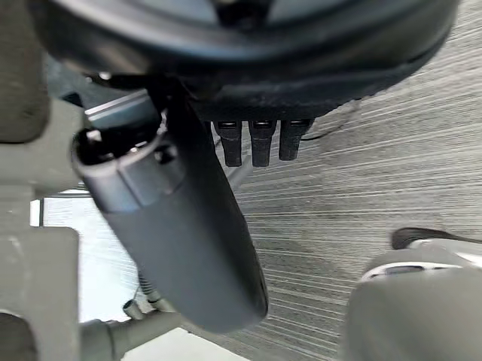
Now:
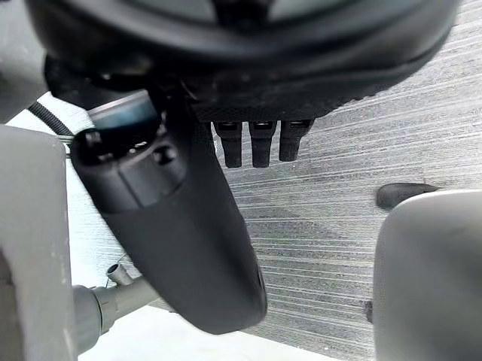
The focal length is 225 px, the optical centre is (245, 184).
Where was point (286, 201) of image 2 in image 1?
[299, 235]
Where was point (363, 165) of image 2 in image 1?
[378, 206]
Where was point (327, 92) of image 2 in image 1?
on the gripper
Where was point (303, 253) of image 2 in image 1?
[316, 291]
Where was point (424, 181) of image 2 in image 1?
[442, 228]
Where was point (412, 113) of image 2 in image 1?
[428, 157]
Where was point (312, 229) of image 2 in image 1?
[325, 266]
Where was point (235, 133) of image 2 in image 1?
on the gripper
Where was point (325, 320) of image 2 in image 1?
out of view
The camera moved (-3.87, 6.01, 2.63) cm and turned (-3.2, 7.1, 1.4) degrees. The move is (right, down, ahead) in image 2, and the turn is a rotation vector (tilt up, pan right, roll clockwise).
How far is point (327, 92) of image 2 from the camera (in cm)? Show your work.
In image 1: it moves with the camera, so can't triangulate
Depth by eye ≈ 6.0 cm
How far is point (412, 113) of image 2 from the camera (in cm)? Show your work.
In image 1: (428, 157)
Lens distortion: small
With the camera's turn undone = (428, 157) rotated by (3.2, -7.1, -1.4) degrees = (386, 143)
Parallax in y = 143 − 113 = 30 px
Pixels from centre = 143 − 184 = -41 px
Depth = (focal length × move down − pixels from centre × move ahead) ÷ parallax = (225 × 6.01 − (-41) × 2.63) ÷ 30 = (1352.25 − (-107.83)) ÷ 30 = 1460.08 ÷ 30 = 48.7 cm
